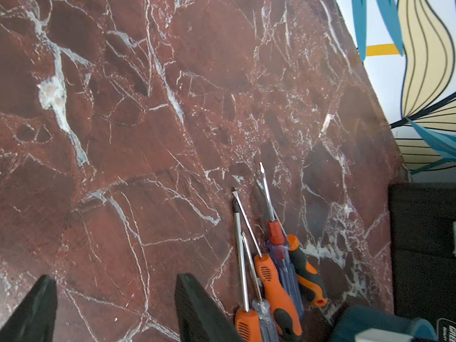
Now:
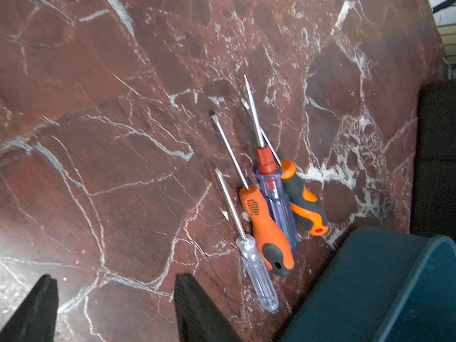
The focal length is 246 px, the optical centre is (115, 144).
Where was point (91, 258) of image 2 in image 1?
[138, 303]
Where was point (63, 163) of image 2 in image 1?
[126, 215]
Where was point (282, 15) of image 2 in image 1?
[284, 119]
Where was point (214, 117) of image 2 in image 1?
[234, 192]
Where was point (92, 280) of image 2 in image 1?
[136, 324]
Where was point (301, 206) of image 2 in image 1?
[305, 277]
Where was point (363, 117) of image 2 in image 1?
[346, 205]
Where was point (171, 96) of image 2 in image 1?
[206, 171]
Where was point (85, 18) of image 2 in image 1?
[152, 108]
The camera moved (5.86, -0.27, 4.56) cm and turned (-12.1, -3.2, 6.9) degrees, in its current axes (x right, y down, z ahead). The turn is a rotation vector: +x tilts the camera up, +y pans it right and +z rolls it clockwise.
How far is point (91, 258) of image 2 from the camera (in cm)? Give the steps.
In image 1: (138, 303)
Lens distortion: small, but non-square pixels can throw off triangulation
Estimated depth ≈ 17.3 cm
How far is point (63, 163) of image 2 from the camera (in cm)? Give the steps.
In image 1: (126, 215)
Lens distortion: small
Without the rotation = (126, 215) rotated by (12.1, 3.2, -6.9) degrees = (144, 159)
Disparity in x = 144 − 63 = 81 px
Pixels from centre = 144 − 115 = 29 px
Depth = (focal length × move right − pixels from centre × move ahead) / disparity = (246 × 5.86 − 29 × 4.56) / 81 = (1441.56 − 132.24) / 81 = 1309.32 / 81 = 16.2 cm
